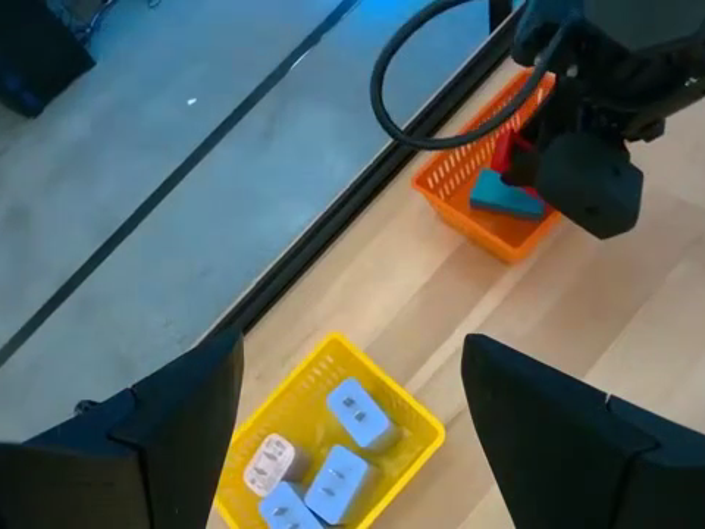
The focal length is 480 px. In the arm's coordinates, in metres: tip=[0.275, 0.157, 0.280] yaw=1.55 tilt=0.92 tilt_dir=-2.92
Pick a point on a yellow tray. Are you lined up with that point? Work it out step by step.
Yellow tray: pixel (294, 416)
Where the gripper would land, going straight down: (441, 485)
Gap right in the image ≈ -0.107 m
Gap up in the image ≈ 0.053 m
Image right, in the arm's axes = (cos(yaw), sin(yaw)) = (cos(1.55), sin(1.55)) = (0.021, 1.000)
Image up, in the arm's axes = (-sin(yaw), cos(yaw)) = (-1.000, 0.021)
Move = gap right × image right + gap up × image up = -0.107 × (0.021, 1.000) + 0.053 × (-1.000, 0.021) = (-0.055, -0.106) m
Goal = tip + move = (0.275, 0.157) + (-0.055, -0.106) = (0.220, 0.051) m
Distance to move = √((-0.055)² + (-0.106)²) = 0.119 m
Lined up (within 0.02 m)? 0.119 ≥ 0.02, so no
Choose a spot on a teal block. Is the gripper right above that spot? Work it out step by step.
Teal block: pixel (497, 197)
Where the gripper would land, going straight down: (441, 485)
Gap right in the image ≈ 0.081 m
Gap up in the image ≈ 0.223 m
Image right, in the arm's axes = (cos(yaw), sin(yaw)) = (cos(1.55), sin(1.55)) = (0.021, 1.000)
Image up, in the arm's axes = (-sin(yaw), cos(yaw)) = (-1.000, 0.021)
Move = gap right × image right + gap up × image up = 0.081 × (0.021, 1.000) + 0.223 × (-1.000, 0.021) = (-0.221, 0.086) m
Goal = tip + move = (0.275, 0.157) + (-0.221, 0.086) = (0.054, 0.243) m
Distance to move = √((-0.221)² + 0.086²) = 0.237 m
Lined up (within 0.02 m)? 0.237 ≥ 0.02, so no
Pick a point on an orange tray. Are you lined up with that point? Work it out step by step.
Orange tray: pixel (451, 168)
Where the gripper would land, going straight down: (441, 485)
Gap right in the image ≈ 0.048 m
Gap up in the image ≈ 0.253 m
Image right, in the arm's axes = (cos(yaw), sin(yaw)) = (cos(1.55), sin(1.55)) = (0.021, 1.000)
Image up, in the arm's axes = (-sin(yaw), cos(yaw)) = (-1.000, 0.021)
Move = gap right × image right + gap up × image up = 0.048 × (0.021, 1.000) + 0.253 × (-1.000, 0.021) = (-0.252, 0.053) m
Goal = tip + move = (0.275, 0.157) + (-0.252, 0.053) = (0.023, 0.210) m
Distance to move = √((-0.252)² + 0.053²) = 0.258 m
Lined up (within 0.02 m)? 0.258 ≥ 0.02, so no
